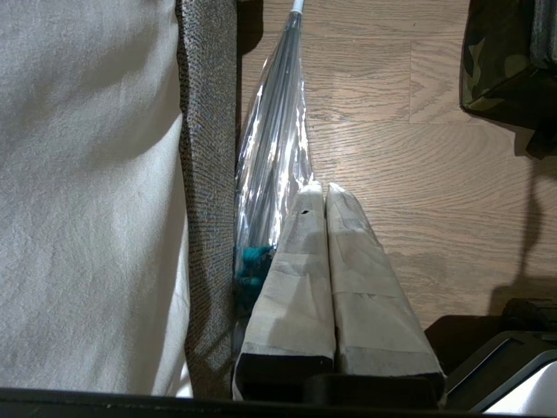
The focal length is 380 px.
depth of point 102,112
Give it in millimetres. Approximately 160 mm.
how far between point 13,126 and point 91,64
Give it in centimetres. The distance is about 4.9 cm.
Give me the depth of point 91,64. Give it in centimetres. Approximately 14.8 cm.
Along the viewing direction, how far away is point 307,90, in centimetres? Estimated at 59.1 cm.
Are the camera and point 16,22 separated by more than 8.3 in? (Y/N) N.
